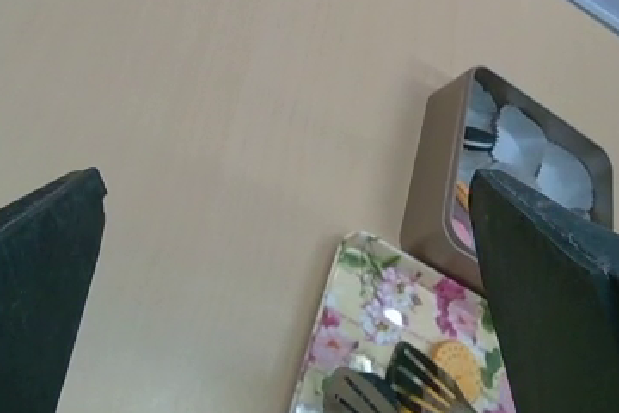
What lateral offset separates the orange cookie seen at (454, 357) from the gripper's fingertips? Use cm. 11.3 cm right
Before grasping the tray seen at (382, 296), should you move the gripper right? yes
How far does the arm still need to advance before the fingertips are even with the tray seen at (382, 296)? Use cm. 12.6 cm
The orange cookie seen at (454, 357): how far in front of the fingers, along the direction the hand points? Use cm. 8.9 cm
